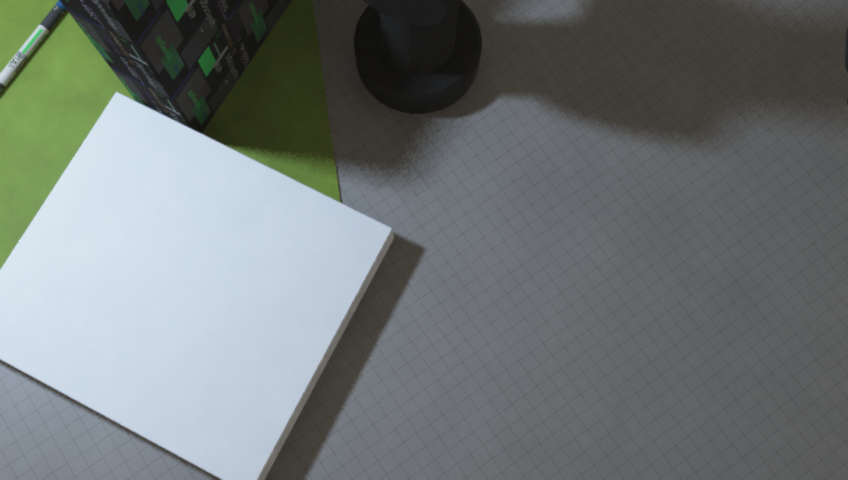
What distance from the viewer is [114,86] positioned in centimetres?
73.9

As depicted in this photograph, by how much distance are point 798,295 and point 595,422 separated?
0.197m

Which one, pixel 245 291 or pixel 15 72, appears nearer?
pixel 245 291

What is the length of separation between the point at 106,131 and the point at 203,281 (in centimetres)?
14.9

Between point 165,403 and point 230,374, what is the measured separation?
0.168ft

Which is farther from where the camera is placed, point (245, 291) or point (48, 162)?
point (48, 162)

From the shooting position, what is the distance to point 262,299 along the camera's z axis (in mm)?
663

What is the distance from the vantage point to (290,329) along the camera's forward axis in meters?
0.658

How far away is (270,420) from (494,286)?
0.204 meters

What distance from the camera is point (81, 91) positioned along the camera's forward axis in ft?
2.421

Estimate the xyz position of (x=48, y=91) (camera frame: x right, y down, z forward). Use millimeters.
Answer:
(-318, -126, 738)

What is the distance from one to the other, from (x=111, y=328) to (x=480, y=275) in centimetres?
28.8

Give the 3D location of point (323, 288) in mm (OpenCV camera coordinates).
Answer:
(-77, 37, 666)

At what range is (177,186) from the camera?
0.685 metres

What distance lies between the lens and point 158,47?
59.3 cm

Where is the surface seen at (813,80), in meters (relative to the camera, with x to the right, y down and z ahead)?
(0.336, -0.137, 0.751)

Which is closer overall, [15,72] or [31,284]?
[31,284]

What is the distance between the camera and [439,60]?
2.293 ft

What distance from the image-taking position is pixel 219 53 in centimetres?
68.3

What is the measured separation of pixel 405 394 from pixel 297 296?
0.373 ft

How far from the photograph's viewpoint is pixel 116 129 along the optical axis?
69.7cm
